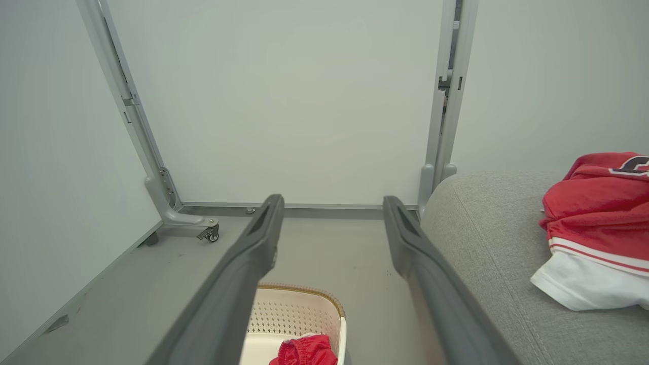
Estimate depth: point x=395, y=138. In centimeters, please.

75.3

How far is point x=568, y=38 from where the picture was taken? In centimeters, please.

57.1

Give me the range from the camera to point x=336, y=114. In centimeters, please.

74.4

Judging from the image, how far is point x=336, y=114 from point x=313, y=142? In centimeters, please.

11.6

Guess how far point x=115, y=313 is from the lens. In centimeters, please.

63.3

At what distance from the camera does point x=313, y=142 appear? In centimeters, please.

79.4

